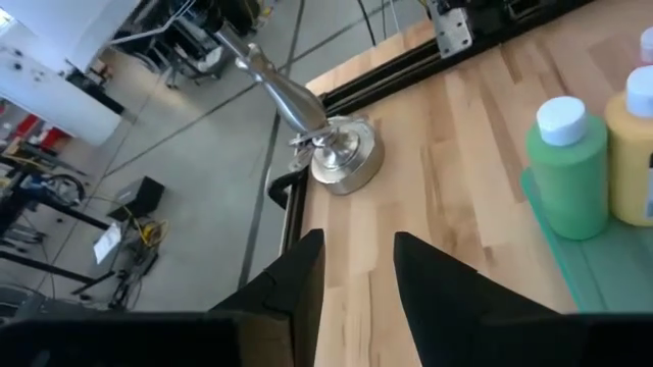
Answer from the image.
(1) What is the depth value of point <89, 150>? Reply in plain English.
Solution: About 5.39 m from the camera.
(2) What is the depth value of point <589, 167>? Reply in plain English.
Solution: About 0.23 m from the camera.
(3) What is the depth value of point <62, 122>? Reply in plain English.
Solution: About 4.85 m from the camera.
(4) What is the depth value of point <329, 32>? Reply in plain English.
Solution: About 2.93 m from the camera.
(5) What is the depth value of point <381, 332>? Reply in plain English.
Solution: About 0.39 m from the camera.
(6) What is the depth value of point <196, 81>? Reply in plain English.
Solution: About 4.40 m from the camera.
